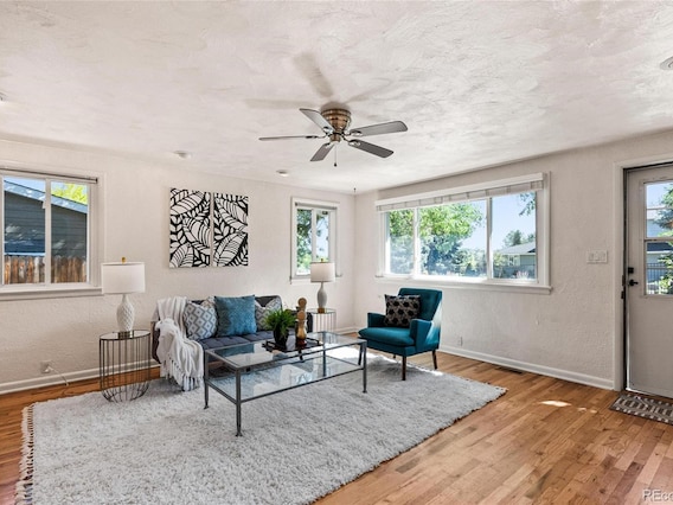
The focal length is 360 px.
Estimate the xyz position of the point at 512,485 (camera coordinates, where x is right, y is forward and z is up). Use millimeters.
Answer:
(1008, 2070, -1332)

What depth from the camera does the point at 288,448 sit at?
2.43 meters

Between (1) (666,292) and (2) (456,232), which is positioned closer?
(1) (666,292)

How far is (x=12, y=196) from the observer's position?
3650 mm

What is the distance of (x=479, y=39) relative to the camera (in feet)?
6.16

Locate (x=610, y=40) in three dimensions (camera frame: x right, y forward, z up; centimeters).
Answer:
(142, 186, 109)

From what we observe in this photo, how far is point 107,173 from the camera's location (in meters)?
4.02

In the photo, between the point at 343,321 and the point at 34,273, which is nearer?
the point at 34,273

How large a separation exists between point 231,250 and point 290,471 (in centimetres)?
321

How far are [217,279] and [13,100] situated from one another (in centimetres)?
272

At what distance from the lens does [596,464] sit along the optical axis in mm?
2263

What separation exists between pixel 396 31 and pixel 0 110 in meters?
3.02

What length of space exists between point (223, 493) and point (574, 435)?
2419 mm

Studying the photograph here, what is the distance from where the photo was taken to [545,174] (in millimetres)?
3988

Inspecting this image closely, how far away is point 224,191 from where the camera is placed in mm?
4835

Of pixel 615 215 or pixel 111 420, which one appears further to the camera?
pixel 615 215

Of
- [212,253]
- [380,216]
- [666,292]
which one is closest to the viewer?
[666,292]

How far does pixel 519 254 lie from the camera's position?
170 inches

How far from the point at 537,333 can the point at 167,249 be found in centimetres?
440

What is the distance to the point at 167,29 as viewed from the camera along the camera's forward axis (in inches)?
70.8

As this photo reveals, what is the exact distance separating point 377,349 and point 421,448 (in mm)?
1579

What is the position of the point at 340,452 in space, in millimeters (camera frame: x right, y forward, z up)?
(28, 2379, -1306)

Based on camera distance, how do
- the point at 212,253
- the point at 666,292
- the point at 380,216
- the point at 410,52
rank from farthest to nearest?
the point at 380,216
the point at 212,253
the point at 666,292
the point at 410,52
